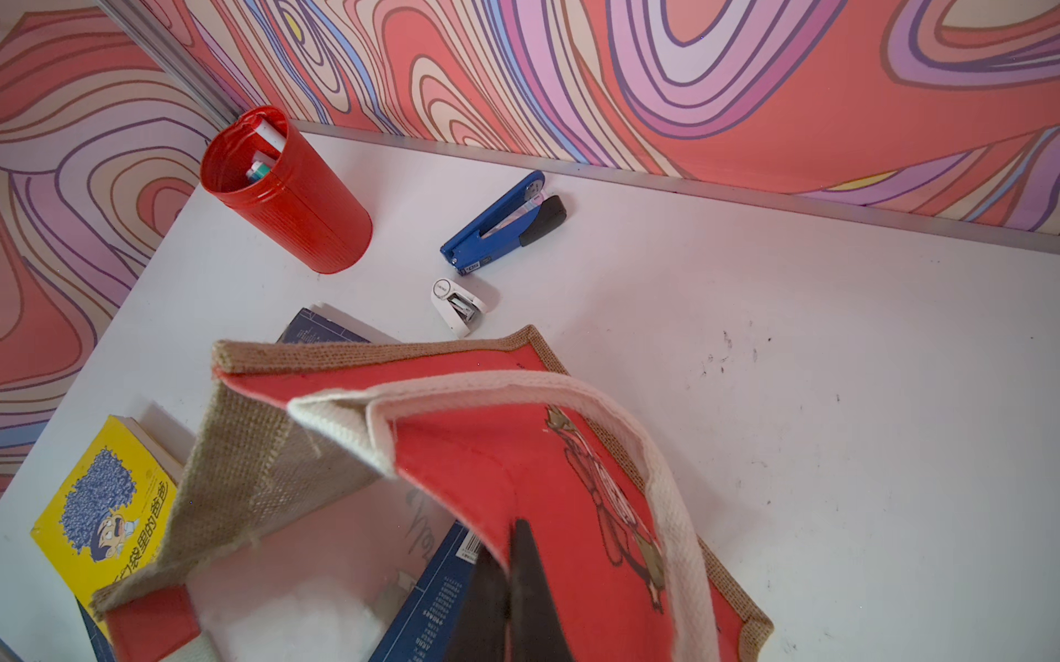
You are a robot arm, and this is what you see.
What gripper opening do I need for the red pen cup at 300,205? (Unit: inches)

approximately 3.9 inches

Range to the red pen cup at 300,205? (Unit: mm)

approximately 406 millimeters

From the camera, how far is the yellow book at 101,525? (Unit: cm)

approximately 40.7 centimeters

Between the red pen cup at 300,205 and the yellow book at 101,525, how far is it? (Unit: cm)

approximately 39.5 centimeters

